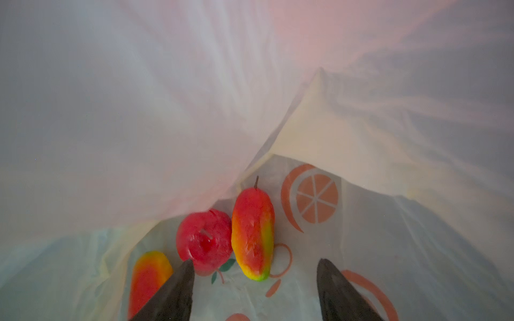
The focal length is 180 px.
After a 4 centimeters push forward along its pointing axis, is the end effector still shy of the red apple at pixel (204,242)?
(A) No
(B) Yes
(B) Yes

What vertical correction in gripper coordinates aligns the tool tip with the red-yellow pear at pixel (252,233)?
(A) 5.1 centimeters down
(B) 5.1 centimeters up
(A) 5.1 centimeters down

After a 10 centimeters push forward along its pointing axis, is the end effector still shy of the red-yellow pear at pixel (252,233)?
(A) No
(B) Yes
(A) No

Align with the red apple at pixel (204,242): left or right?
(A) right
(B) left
(B) left

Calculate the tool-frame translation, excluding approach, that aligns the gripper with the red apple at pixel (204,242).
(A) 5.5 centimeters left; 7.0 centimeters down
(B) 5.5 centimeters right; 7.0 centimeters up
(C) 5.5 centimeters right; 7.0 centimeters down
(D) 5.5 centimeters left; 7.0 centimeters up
(A) 5.5 centimeters left; 7.0 centimeters down

